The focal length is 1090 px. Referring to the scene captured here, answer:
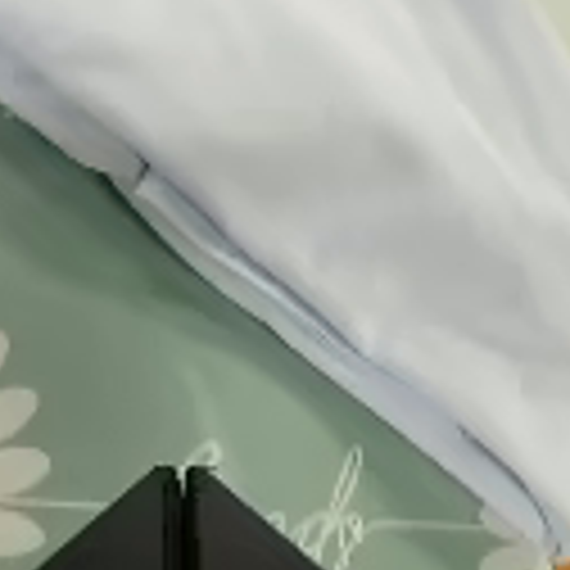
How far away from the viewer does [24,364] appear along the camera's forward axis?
31.2 cm

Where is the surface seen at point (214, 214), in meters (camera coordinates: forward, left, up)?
(0.355, 0.023, 0.023)

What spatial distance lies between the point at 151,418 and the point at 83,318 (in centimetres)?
3.9

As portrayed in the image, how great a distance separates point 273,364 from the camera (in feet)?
1.224

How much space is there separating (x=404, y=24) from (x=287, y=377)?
14.0cm

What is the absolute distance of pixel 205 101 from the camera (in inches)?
13.88

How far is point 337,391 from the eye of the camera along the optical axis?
390 mm

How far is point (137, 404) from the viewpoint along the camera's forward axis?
1.102ft

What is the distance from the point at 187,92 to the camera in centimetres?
34.9

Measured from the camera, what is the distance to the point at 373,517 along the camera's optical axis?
39.7cm

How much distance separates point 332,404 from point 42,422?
115mm

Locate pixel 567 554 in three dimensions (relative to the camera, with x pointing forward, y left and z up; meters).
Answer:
(0.444, -0.114, -0.109)

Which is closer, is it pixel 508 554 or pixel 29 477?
pixel 29 477

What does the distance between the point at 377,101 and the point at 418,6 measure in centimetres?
5.3

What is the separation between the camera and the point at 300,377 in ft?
1.248

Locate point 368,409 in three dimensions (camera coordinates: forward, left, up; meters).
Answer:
(0.400, -0.031, -0.046)

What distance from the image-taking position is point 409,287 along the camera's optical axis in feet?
1.317

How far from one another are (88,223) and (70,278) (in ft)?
0.060

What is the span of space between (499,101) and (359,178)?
88mm
